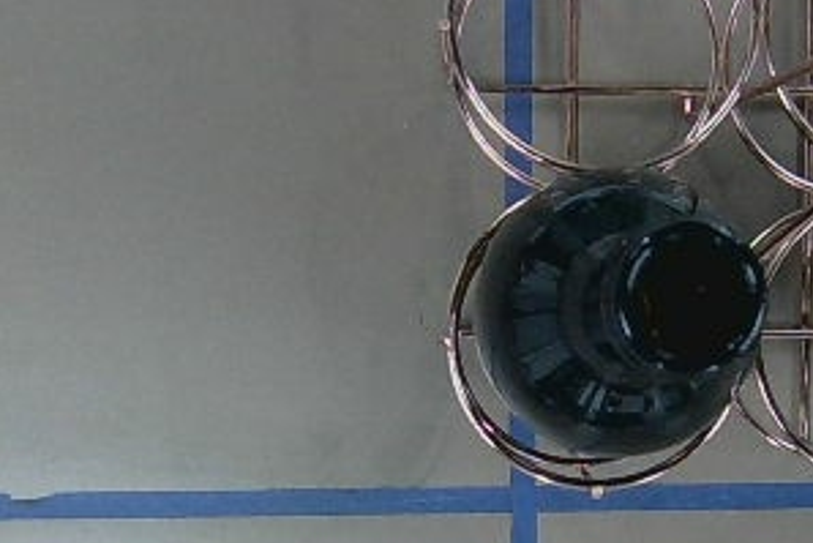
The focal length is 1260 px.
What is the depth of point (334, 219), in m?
0.461
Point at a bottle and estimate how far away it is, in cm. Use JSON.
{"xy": [617, 298], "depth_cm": 21.5}
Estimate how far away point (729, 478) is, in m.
0.474
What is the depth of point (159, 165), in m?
0.457
